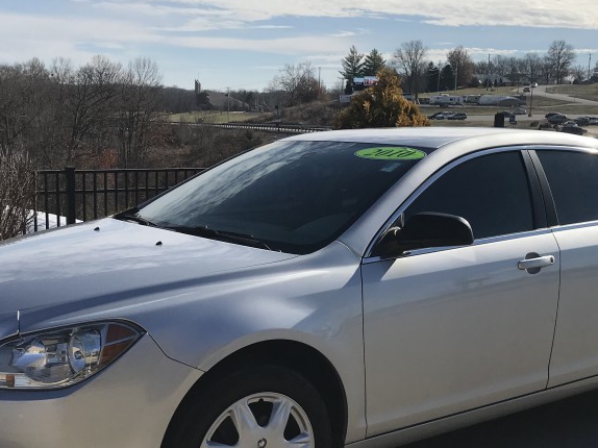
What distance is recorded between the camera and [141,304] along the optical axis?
3.07m

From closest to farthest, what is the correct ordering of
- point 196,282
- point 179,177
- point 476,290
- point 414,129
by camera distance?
point 196,282 → point 476,290 → point 414,129 → point 179,177

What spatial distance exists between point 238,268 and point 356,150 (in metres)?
1.27

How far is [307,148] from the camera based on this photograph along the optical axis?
4656mm

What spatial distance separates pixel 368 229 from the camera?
3.70 metres

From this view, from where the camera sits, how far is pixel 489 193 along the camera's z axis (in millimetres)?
4228

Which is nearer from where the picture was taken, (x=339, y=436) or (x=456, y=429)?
(x=339, y=436)

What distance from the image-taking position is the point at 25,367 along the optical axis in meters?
2.91

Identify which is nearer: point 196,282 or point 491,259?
point 196,282

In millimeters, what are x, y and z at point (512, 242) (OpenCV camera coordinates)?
(1031, 89, 4146)

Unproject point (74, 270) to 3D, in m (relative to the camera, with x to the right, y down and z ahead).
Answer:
(-0.88, 0.18, 3.40)

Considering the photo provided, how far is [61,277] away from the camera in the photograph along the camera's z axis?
3309 millimetres

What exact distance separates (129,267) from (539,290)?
1.99m

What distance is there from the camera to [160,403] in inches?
118

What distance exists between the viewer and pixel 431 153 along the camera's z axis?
4.13 m

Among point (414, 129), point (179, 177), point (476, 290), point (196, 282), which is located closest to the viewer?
point (196, 282)

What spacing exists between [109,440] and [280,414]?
0.68 metres

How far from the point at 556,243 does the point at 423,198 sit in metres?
0.83

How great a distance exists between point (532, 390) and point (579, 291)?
22.0 inches

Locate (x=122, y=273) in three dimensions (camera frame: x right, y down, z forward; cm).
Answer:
(-68, 19, 332)

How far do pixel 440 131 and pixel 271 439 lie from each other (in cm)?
201

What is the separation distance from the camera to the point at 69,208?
26.9ft
